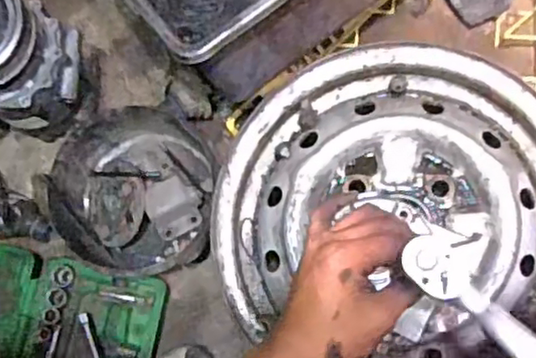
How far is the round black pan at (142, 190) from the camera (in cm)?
77.0
